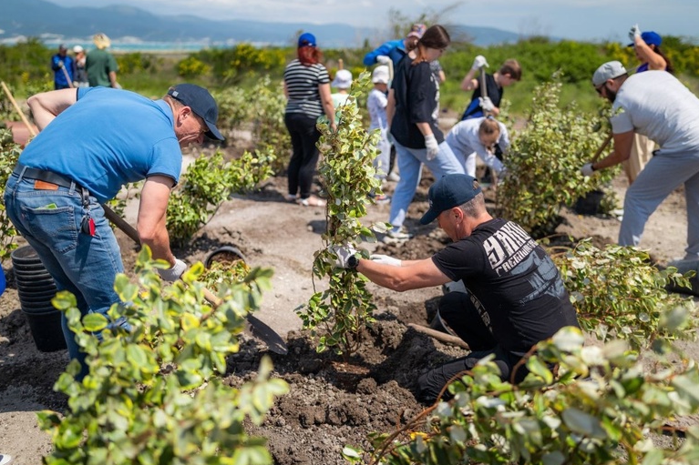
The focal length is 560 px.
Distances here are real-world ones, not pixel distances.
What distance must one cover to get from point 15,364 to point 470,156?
13.6 ft

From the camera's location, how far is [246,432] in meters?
2.56

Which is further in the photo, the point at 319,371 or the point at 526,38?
the point at 526,38

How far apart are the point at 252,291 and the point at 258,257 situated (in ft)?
10.8

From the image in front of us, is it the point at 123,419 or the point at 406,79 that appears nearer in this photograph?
the point at 123,419

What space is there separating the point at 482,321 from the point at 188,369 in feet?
6.47

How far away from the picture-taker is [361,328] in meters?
3.39

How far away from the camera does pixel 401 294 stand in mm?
4133

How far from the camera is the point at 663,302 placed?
3032mm

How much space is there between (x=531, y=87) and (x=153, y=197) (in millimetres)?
18547

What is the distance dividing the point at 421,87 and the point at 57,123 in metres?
2.99

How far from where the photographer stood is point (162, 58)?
1178 inches

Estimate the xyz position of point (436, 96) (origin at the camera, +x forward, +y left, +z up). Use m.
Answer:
(4.79, -0.75, 1.17)

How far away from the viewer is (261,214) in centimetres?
576

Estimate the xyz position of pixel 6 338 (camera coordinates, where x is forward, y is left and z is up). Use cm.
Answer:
(345, 210, -65)

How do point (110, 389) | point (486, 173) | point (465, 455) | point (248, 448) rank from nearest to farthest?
1. point (248, 448)
2. point (110, 389)
3. point (465, 455)
4. point (486, 173)

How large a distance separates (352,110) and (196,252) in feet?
8.06

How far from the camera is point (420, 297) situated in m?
4.10

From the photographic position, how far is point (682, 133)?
400 cm

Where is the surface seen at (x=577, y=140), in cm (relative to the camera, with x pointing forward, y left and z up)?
(495, -203, 82)

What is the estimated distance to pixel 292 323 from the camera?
3.73 metres

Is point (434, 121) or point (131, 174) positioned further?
point (434, 121)

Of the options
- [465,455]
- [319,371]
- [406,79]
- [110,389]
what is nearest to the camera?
[110,389]
